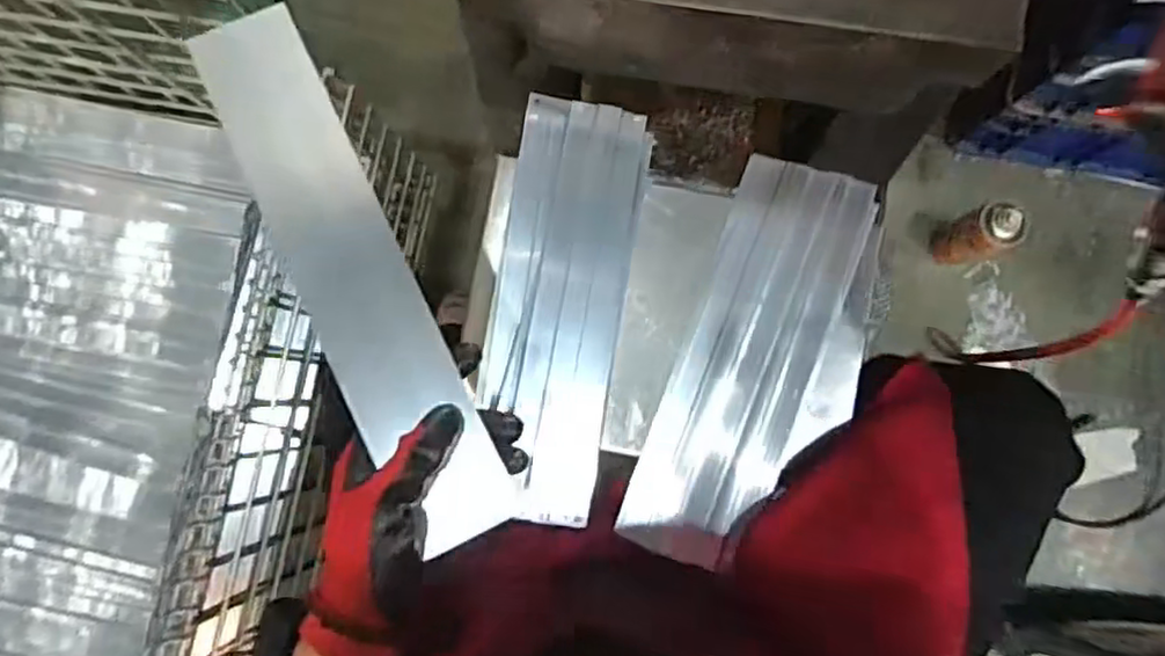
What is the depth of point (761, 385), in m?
0.611
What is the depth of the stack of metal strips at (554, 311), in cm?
62.0
